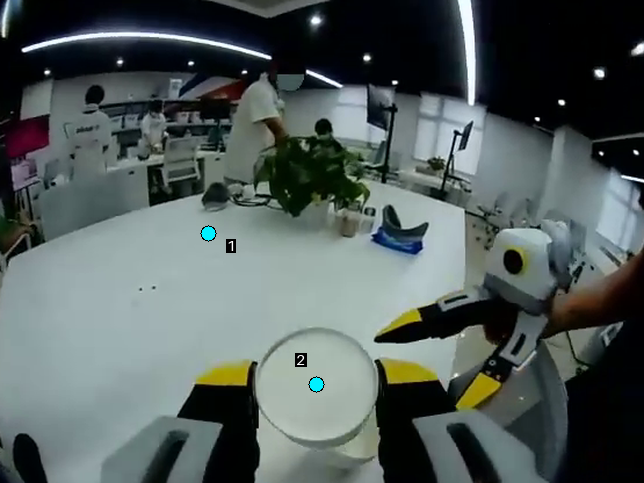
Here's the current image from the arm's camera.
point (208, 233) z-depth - 73.4 cm
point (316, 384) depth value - 8.9 cm
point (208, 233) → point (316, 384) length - 74.7 cm
